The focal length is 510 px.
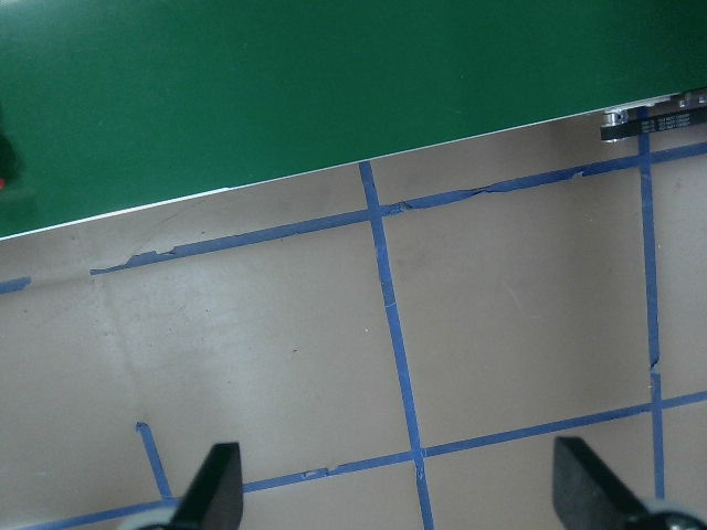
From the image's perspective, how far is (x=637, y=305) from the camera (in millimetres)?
473

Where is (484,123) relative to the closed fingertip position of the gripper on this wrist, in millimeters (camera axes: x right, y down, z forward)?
(76, -157, 197)

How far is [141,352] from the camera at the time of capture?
457mm

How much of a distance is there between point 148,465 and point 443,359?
297 millimetres

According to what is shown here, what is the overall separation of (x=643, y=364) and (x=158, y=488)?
1.576 feet

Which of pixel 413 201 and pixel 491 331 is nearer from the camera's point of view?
pixel 413 201

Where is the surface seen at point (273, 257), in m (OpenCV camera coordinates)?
(-0.075, -0.003, 0.444)

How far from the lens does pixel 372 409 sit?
48.3cm

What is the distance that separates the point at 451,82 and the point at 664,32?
153mm

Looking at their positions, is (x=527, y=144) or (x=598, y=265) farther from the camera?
(x=598, y=265)

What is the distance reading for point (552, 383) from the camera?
1.597 ft

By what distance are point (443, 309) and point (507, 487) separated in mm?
202

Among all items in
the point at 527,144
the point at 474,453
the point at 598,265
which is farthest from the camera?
the point at 474,453

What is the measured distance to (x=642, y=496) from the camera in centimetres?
52.3

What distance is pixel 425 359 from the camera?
47.4 cm

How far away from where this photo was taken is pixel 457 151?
1.416 feet

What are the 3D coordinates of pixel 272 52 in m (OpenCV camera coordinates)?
(-0.059, -0.141, 0.344)

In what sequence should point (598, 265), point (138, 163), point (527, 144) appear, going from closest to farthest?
1. point (138, 163)
2. point (527, 144)
3. point (598, 265)

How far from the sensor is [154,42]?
33.9 centimetres

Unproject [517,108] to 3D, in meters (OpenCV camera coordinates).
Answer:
(0.110, -0.107, 0.355)

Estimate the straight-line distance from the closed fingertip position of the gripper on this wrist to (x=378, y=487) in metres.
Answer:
0.38

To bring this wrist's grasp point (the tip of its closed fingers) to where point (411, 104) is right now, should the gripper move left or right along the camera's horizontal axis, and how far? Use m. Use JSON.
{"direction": "right", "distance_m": 0.025}

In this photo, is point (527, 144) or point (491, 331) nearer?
point (527, 144)

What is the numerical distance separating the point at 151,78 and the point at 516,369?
0.39 m

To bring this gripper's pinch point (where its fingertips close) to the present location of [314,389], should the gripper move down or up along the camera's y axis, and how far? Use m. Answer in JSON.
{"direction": "down", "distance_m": 0.059}

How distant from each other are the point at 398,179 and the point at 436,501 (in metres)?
0.32

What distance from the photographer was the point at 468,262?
45.5cm
